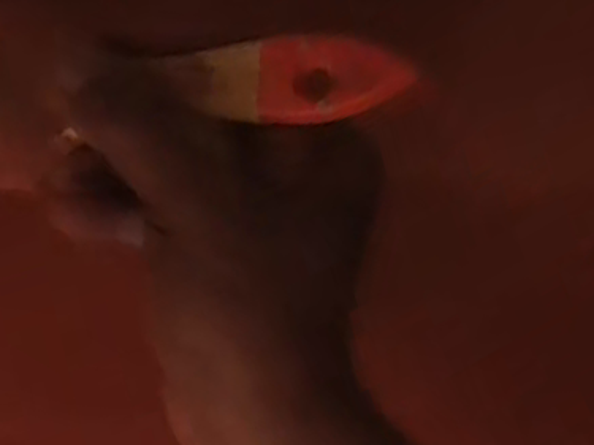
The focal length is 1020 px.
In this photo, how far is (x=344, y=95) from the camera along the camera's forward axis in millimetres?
300

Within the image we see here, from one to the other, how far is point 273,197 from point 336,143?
2.8cm

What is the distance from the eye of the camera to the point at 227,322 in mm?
292

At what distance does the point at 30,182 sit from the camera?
1.105 feet

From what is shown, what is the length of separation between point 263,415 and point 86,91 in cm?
11.2

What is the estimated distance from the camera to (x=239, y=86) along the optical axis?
1.010ft

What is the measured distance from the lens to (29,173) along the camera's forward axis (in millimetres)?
336

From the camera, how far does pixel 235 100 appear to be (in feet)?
1.009

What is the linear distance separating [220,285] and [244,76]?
6.4 centimetres

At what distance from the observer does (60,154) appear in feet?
1.099

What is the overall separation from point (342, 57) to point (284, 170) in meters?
0.037

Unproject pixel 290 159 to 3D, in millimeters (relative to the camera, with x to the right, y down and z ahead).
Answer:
(-2, -19, 307)

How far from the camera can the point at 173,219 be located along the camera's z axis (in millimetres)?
296

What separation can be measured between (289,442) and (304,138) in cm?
9.1

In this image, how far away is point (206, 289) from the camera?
292 mm

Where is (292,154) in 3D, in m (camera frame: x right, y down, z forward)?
(-0.001, -0.020, 0.308)

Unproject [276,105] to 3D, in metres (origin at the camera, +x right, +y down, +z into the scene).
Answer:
(-0.006, -0.035, 0.304)

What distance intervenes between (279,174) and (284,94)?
0.024m
